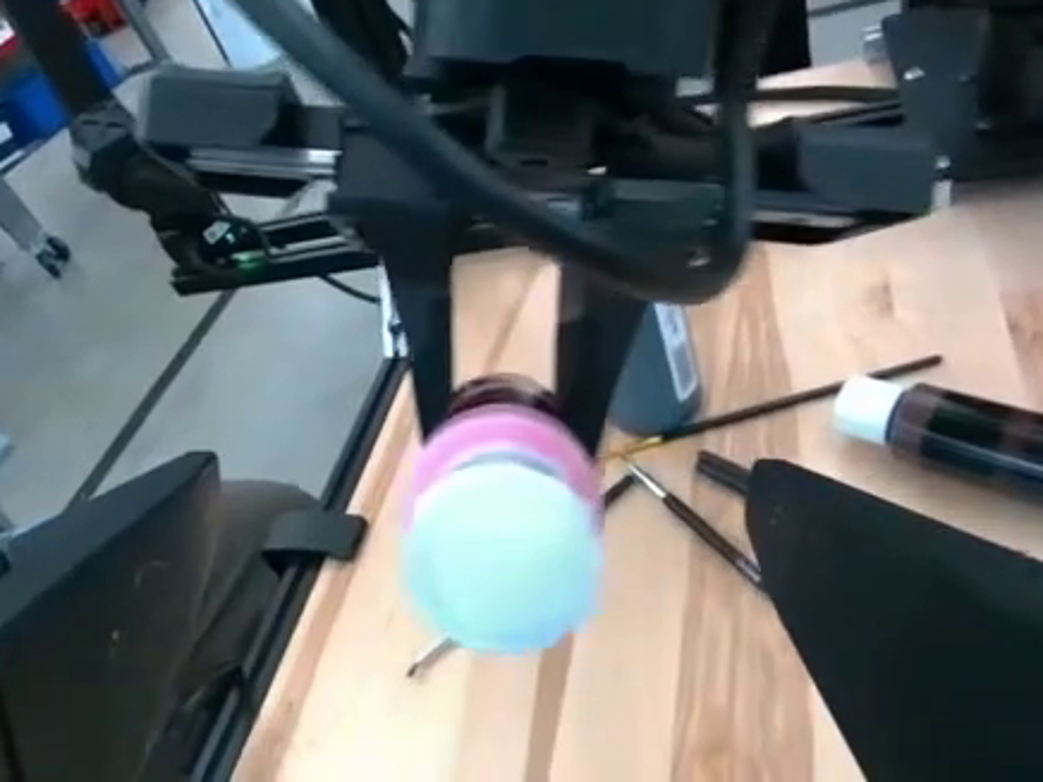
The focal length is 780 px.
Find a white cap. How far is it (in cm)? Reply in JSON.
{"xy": [869, 395], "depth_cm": 32.7}
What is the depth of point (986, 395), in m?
0.34
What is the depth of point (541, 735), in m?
0.30
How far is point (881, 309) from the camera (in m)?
0.39
